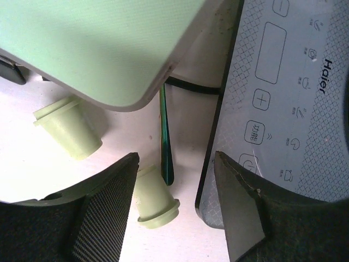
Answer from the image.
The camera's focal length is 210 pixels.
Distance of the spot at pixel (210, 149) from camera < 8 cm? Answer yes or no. no
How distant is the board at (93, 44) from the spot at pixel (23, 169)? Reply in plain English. Looks like 11.9 cm.
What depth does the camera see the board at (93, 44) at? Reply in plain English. The depth is 9.2 cm.
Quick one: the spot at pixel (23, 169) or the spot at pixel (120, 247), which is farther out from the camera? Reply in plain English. My answer is the spot at pixel (23, 169).
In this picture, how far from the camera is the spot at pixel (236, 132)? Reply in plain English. It's roughly 15.2 cm from the lens.
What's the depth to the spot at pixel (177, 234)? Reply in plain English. The spot at pixel (177, 234) sits about 19.2 cm away.
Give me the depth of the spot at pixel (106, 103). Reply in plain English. Approximately 12.6 cm.
